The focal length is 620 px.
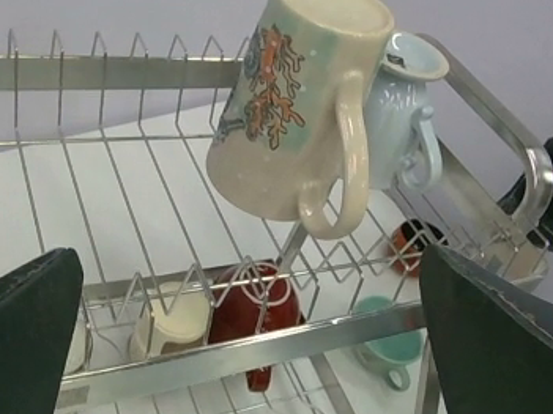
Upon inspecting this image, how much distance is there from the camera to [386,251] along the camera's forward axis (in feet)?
3.071

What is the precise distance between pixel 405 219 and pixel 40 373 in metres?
0.920

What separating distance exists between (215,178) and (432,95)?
66.2 centimetres

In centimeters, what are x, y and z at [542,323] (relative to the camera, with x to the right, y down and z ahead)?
(4.1, 1.8, 9.7)

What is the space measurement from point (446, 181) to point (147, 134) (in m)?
0.594

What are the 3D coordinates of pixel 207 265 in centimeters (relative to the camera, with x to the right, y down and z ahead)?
(-9.2, 7.6, 81.1)

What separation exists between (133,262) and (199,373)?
49.3 centimetres

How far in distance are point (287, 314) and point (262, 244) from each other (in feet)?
0.748

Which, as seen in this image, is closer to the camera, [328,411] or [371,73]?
[371,73]

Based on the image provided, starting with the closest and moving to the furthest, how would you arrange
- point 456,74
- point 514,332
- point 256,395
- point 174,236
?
point 514,332 < point 456,74 < point 256,395 < point 174,236

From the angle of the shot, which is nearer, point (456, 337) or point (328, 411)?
point (456, 337)

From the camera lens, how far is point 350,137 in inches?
13.89

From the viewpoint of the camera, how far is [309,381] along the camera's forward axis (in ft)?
2.417

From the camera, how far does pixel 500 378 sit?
10.4 cm

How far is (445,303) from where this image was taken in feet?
0.438

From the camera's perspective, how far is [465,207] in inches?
18.65

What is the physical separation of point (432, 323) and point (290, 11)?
0.770 feet

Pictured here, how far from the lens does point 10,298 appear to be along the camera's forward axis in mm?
107

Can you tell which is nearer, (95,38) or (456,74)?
(456,74)

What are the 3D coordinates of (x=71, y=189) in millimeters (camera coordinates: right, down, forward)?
(-282, -24, 833)

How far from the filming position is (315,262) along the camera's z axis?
2.885 ft

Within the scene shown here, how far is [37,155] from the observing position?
2.819ft

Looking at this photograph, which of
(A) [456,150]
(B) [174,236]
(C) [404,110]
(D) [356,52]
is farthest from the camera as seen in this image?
(A) [456,150]
